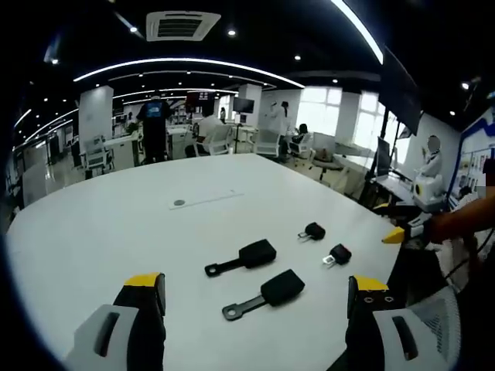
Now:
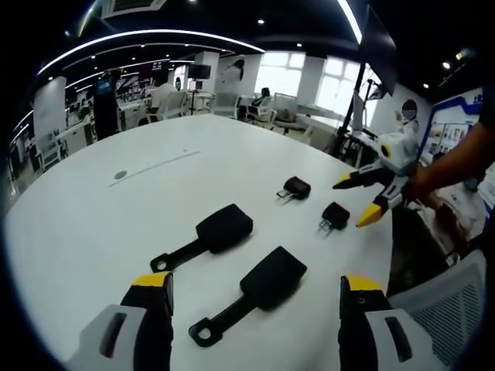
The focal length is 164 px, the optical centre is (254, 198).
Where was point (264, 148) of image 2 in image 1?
[296, 194]
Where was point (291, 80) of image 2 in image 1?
[330, 118]
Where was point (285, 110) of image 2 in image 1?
[323, 149]
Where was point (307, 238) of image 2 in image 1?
[313, 268]
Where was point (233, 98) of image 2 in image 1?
[275, 135]
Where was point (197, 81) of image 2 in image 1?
[241, 115]
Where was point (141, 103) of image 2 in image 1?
[188, 130]
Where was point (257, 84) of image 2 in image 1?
[297, 120]
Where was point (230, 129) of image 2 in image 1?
[271, 173]
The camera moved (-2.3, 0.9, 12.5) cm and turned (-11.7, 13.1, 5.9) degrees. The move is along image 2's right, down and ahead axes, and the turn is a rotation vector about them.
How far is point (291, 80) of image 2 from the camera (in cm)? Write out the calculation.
Match in image 1: (330, 118)
Lens distortion: too large to triangulate
Depth by eye ≈ 378.1 cm
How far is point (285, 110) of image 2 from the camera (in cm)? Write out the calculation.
Match in image 1: (323, 149)
Lens distortion: too large to triangulate
Depth by eye ≈ 242.9 cm
